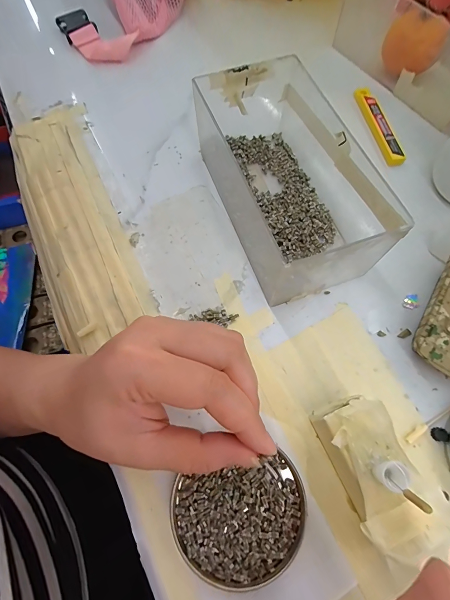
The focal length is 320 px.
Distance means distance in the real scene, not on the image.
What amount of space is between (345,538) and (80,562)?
210 millimetres

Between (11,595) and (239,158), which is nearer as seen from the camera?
(11,595)

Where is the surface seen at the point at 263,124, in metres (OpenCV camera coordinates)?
(0.036, -0.167, 0.302)

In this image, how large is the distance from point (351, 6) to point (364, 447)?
44.3 centimetres

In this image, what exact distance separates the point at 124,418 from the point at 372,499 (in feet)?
0.459

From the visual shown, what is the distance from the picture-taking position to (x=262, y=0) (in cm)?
41.0

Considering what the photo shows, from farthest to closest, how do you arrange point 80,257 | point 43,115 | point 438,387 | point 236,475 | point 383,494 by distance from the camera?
point 43,115 → point 80,257 → point 438,387 → point 236,475 → point 383,494

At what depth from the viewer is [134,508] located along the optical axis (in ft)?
0.645

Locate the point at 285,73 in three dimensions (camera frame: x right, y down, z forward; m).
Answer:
(0.050, -0.189, 0.266)

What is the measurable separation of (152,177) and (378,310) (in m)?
0.232

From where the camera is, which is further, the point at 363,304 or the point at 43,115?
the point at 43,115

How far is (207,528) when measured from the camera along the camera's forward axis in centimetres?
18.8

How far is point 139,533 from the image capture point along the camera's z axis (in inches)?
7.64

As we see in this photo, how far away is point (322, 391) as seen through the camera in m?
0.223

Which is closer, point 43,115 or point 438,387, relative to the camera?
point 438,387

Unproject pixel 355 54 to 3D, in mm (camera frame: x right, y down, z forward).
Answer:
(166, -313, 405)

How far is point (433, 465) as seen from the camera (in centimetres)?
20.8

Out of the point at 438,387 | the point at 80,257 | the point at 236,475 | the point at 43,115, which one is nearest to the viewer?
the point at 236,475

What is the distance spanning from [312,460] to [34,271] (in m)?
0.544

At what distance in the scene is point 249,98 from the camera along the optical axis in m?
0.274

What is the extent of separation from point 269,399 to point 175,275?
0.396 ft

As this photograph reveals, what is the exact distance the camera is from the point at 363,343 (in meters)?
0.239

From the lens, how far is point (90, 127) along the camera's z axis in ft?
1.066
